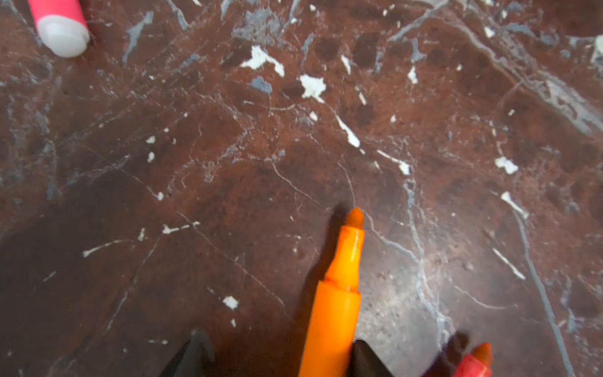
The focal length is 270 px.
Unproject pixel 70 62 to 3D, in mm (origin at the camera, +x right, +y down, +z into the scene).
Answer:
(-91, -46, 101)

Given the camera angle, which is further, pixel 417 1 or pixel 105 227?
pixel 417 1

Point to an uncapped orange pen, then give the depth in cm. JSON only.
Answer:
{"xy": [334, 329], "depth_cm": 8.9}

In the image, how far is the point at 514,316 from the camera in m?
0.109

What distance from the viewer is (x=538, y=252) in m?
0.114

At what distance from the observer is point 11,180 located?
0.093 meters

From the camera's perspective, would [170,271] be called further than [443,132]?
No

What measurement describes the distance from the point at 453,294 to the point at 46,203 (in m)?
0.155

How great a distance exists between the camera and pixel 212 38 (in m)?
0.109

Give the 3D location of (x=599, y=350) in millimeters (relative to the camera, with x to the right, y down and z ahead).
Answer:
(111, 57, 112)

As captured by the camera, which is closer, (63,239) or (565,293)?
(63,239)

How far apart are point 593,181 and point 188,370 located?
0.165 metres

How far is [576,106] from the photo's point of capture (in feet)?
0.408

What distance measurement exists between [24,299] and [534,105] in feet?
0.680

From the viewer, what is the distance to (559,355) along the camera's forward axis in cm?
11.0

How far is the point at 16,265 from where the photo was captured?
8.9cm

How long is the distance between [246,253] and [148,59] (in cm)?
8.1

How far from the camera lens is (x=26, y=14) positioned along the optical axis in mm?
101
